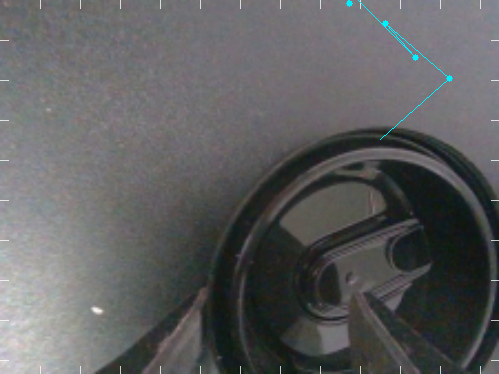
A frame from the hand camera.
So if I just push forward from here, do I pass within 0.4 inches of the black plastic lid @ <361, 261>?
no

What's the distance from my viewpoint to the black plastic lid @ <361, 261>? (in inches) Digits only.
4.3

